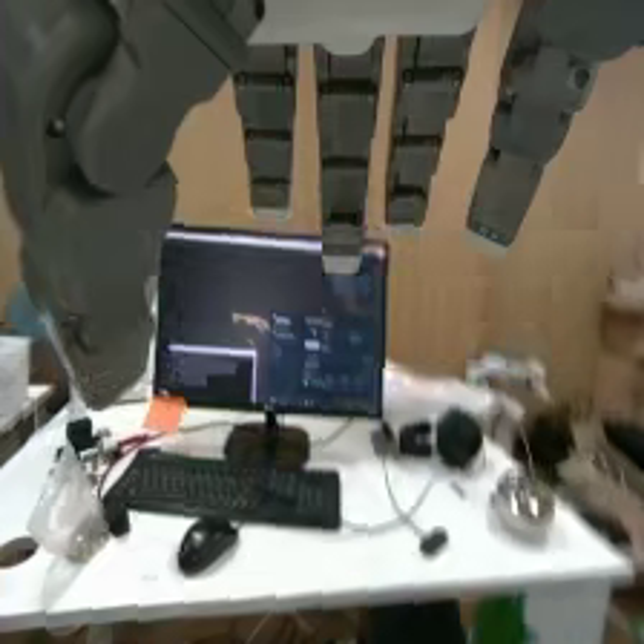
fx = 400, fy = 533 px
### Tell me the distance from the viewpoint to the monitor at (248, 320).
Roughly 37.2 inches.

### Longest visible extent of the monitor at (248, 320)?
Roughly 21.1 inches.

